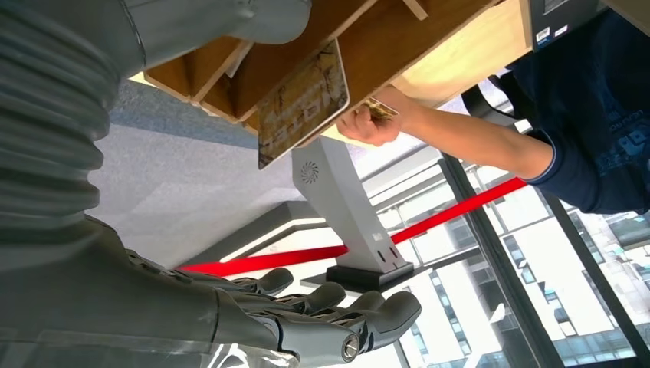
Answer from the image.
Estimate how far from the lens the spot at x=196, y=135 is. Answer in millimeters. Roughly 1781 millimeters from the viewpoint.
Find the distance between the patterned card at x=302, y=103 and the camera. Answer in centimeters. That's 14.5 centimeters.
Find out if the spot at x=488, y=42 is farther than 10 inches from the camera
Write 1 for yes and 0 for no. 1
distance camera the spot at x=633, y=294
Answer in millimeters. Approximately 2621 millimeters.
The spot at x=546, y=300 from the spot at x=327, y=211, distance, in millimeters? It comes to 2730 millimeters.
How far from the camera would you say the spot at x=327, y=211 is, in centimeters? About 133.0 centimeters.
